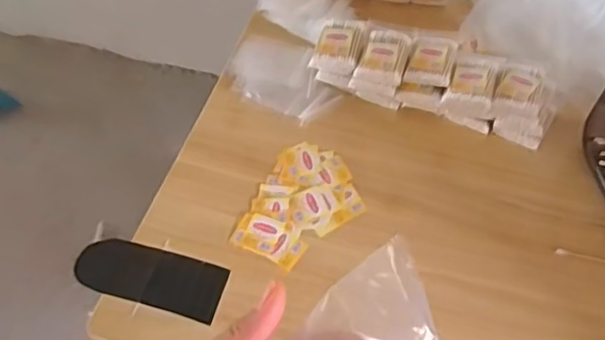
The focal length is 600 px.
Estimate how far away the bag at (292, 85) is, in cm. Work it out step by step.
Opposite edges: (234, 55), (338, 99)
Physical span ≈ 15.4 cm
Span in the image = sqrt((338 - 234)^2 + (99 - 55)^2) = 113 px
Depth = focal length * physical span / span in the image = 600 * 15.4 / 113 = 81.8 cm
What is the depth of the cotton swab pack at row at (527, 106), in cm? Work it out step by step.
Opposite edges: (525, 65), (525, 148)
Physical span ≈ 10.2 cm
Span in the image = 148 - 65 = 83 px
Depth = focal length * physical span / span in the image = 600 * 10.2 / 83 = 73.7 cm
